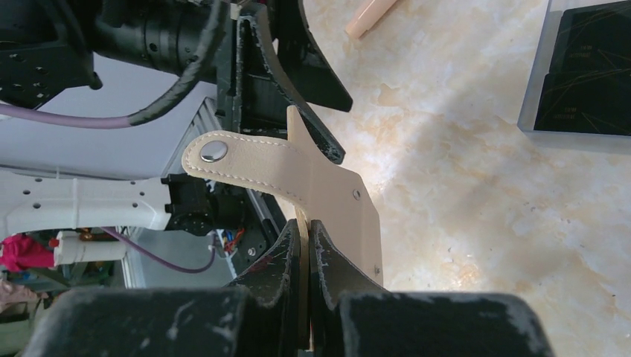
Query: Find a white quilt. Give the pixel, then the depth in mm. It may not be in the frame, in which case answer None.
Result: None
